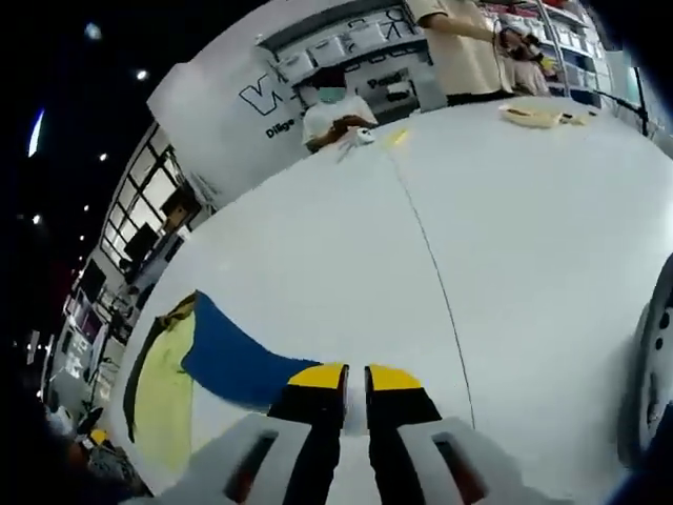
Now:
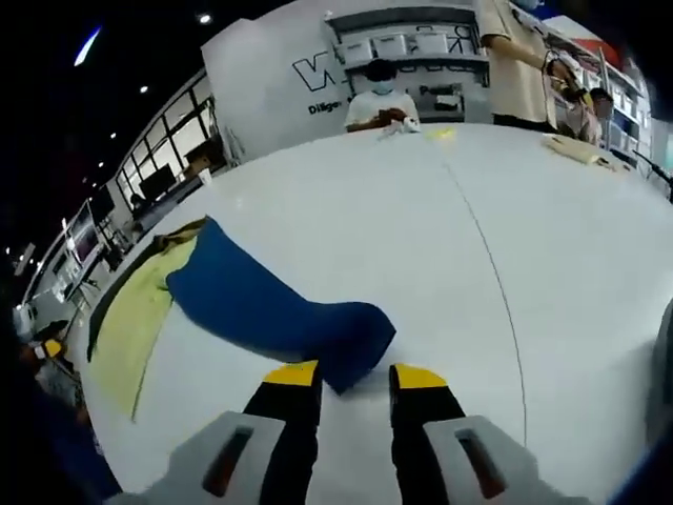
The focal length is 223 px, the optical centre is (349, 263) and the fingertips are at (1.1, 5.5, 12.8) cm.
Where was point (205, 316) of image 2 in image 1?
[223, 388]
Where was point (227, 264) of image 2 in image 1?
[225, 338]
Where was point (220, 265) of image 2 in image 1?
[220, 340]
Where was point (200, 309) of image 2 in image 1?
[217, 383]
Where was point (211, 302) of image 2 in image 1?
[224, 374]
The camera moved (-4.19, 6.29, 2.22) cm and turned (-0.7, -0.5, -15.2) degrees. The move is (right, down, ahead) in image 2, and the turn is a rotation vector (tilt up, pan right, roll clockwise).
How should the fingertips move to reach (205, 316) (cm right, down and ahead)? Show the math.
Same point in image 1: (223, 388)
Lens distortion: too large to triangulate
Depth by eye ~ 19.6 cm
Right of the camera ~ -15.4 cm
Down from the camera ~ 5.6 cm
From the fingertips = (right, down, depth) - fingertips = (-15.4, 5.6, 19.6) - (1.1, 5.5, 12.8) = (-16.5, 0.1, 6.8) cm
Between the fingers? no
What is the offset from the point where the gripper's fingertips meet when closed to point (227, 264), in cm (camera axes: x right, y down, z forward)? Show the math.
Same point in image 1: (225, 338)
Lens distortion: too large to triangulate
Depth by eye ~ 25.9 cm
Right of the camera ~ -16.0 cm
Down from the camera ~ 0.2 cm
From the fingertips = (right, down, depth) - fingertips = (-16.0, 0.2, 25.9) - (1.1, 5.5, 12.8) = (-17.1, -5.3, 13.1) cm
Between the fingers? no
